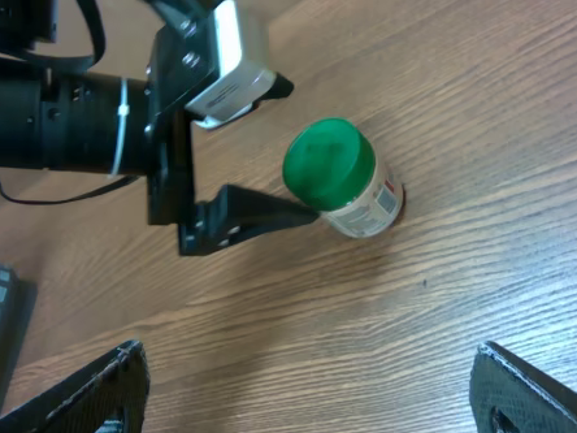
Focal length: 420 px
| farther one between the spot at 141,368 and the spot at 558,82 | The spot at 558,82 |
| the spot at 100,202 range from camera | 65 cm |
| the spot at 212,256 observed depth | 45 cm |
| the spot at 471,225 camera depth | 30 cm |
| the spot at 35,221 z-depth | 76 cm |
